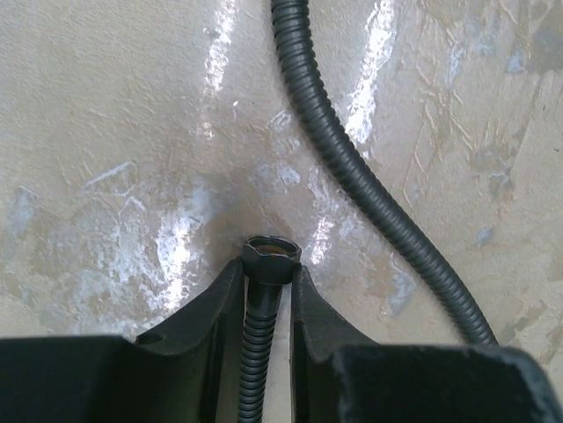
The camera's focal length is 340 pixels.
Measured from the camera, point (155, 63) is 12.8 cm away.
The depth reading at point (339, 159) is 13.3 cm.
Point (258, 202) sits 14.7 cm from the camera.
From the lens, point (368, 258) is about 15.9 cm away.
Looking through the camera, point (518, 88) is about 14.6 cm away.
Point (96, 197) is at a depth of 13.9 cm.
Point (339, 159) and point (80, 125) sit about 10.1 cm from each other.
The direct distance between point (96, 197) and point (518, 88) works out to 18.4 cm.
